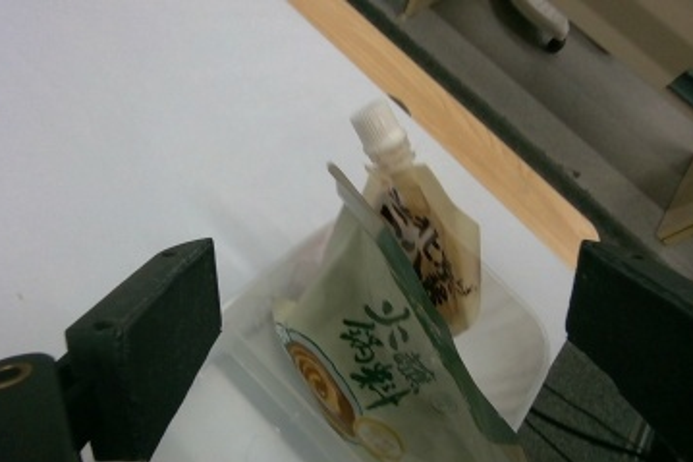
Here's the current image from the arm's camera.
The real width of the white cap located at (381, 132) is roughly 0.018 meters.
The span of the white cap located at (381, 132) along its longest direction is 0.027 meters.
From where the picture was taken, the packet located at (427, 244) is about 0.195 meters away.
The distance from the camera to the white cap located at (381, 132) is 0.166 meters.
